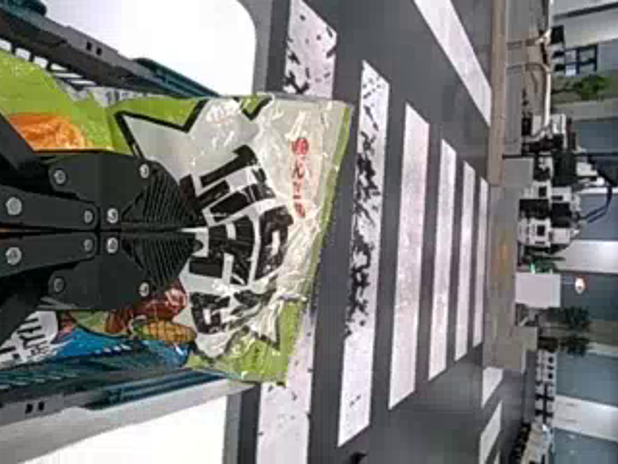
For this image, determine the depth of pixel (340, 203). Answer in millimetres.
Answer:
2310 mm
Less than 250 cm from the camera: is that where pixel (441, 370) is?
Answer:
no
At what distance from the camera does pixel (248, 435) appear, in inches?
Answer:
67.9 in
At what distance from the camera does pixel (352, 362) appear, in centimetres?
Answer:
248.3 cm
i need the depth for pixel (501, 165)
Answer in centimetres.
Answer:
588.3 cm
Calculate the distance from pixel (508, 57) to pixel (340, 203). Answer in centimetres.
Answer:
528.0 cm
